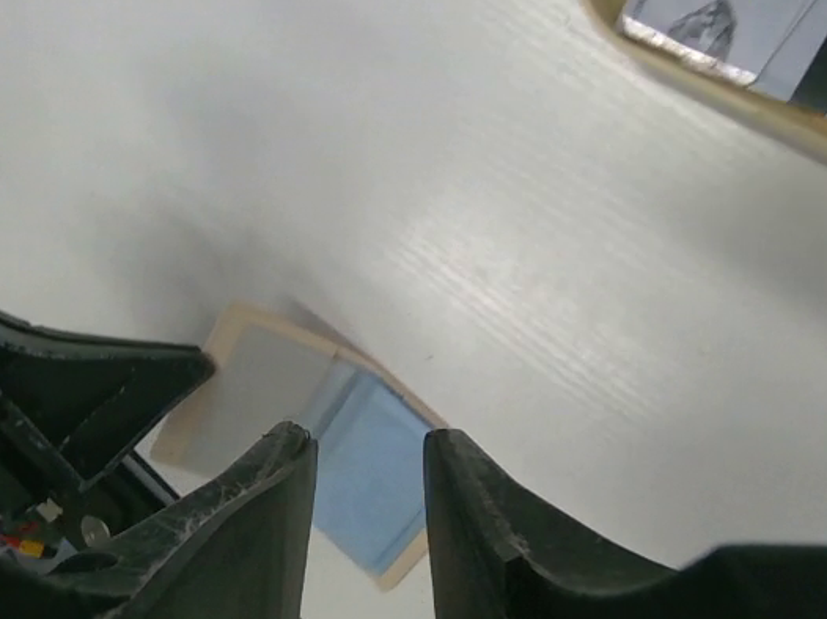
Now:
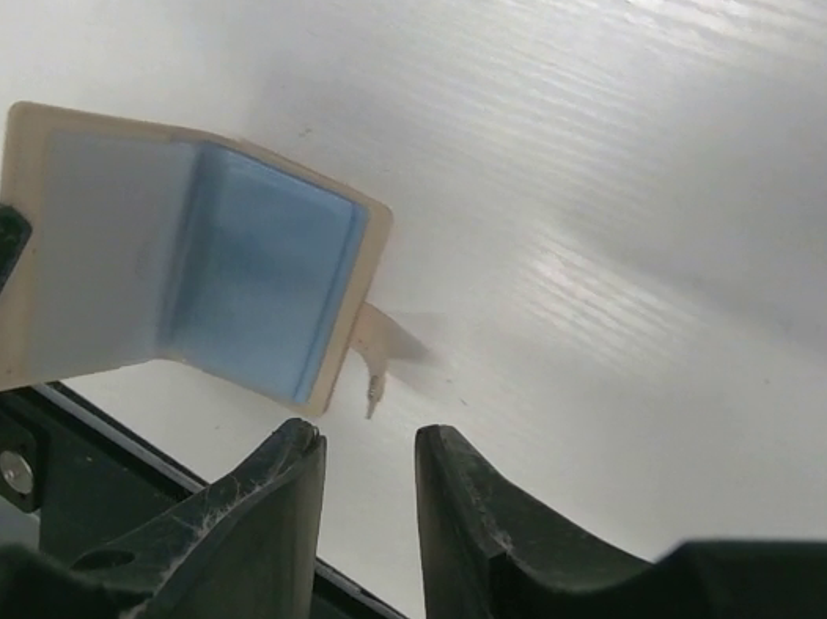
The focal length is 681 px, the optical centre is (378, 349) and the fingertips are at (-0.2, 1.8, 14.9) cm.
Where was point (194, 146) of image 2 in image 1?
[351, 368]
